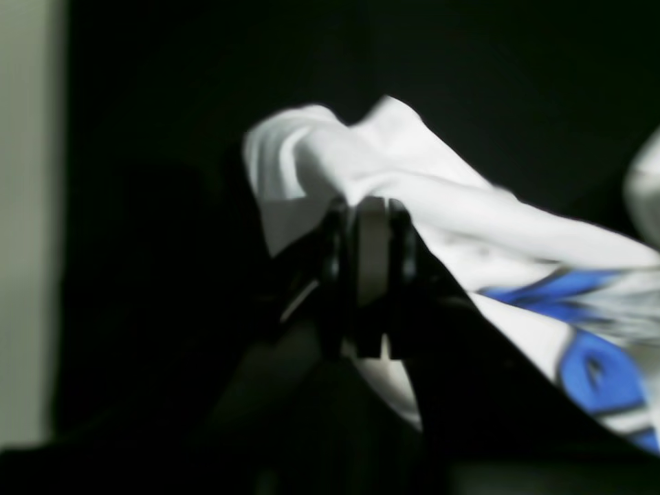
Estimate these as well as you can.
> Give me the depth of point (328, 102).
It's 28.9 centimetres away.
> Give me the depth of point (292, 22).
It's 30.8 centimetres away.
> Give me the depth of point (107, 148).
It's 28.3 centimetres away.
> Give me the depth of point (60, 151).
It's 28.4 centimetres away.
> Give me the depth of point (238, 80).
It's 29.6 centimetres away.
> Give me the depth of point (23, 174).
It's 27.9 centimetres away.
